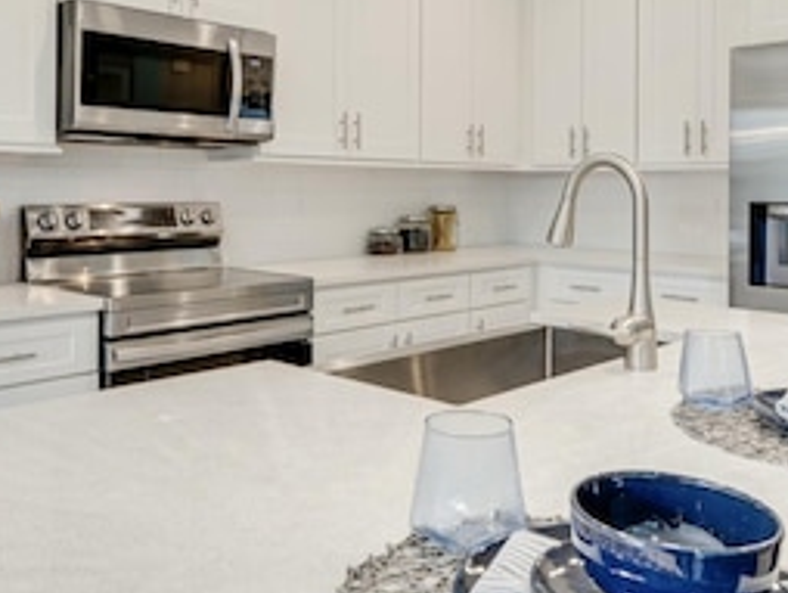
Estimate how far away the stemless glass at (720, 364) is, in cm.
137.8
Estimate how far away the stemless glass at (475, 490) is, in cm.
80.4
